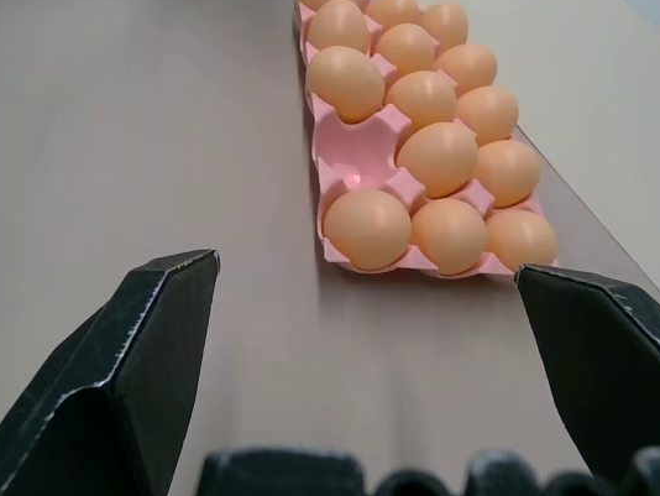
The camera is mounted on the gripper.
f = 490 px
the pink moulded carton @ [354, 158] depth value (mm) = 276
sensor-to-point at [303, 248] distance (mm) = 248
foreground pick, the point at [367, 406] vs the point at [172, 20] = point at [367, 406]
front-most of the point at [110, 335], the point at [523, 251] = point at [110, 335]
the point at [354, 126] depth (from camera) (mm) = 273
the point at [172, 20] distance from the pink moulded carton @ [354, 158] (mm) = 161
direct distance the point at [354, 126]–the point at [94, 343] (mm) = 230
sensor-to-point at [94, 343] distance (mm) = 62
